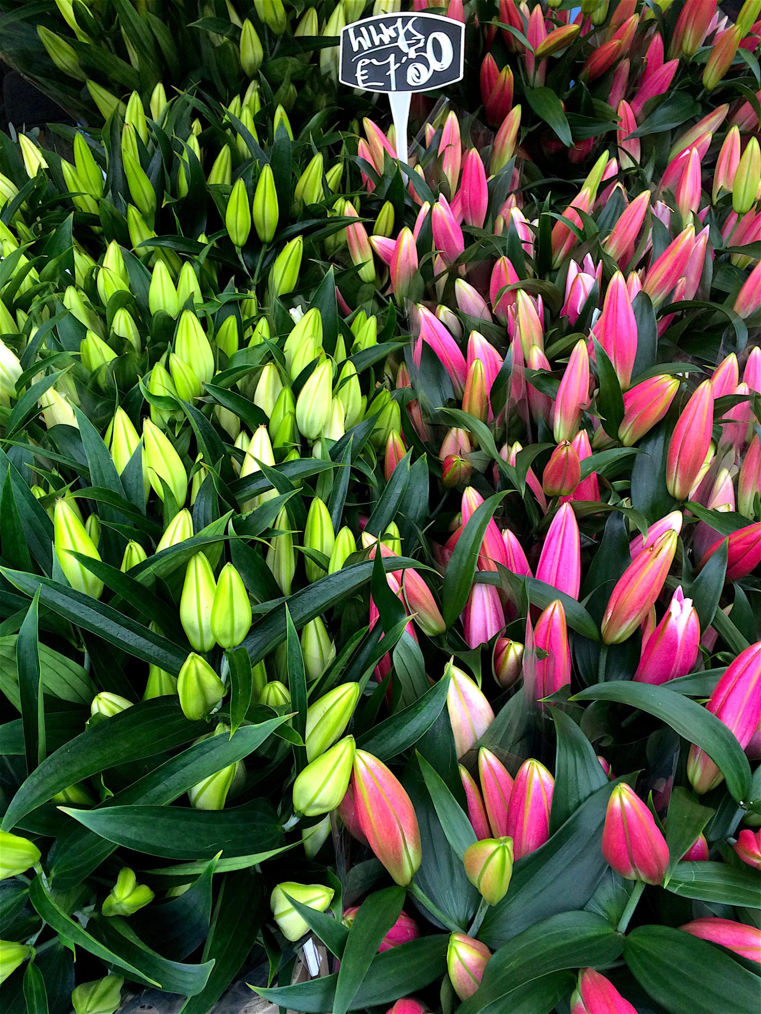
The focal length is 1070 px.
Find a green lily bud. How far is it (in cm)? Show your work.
Position in the image: (74, 544)
Edge pixels: (58, 500), (92, 597)
Size in pixels = √((92 - 58)² + (597 - 500)²) = 103 px
True size ≈ 7.9 cm
Depth = focal length × true size / size in pixels = 1070 × 7.9 / 103 = 82.1 cm
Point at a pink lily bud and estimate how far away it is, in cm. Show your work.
Position in the image: (386, 817)
Edge pixels: (361, 750), (409, 881)
Size in pixels = √((409 - 361)² + (881 - 750)²) = 140 px
True size ≈ 9.1 cm
Depth = focal length × true size / size in pixels = 1070 × 9.1 / 140 = 69.5 cm
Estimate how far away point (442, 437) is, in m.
1.115
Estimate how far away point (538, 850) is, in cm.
68.7
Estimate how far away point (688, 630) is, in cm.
77.5
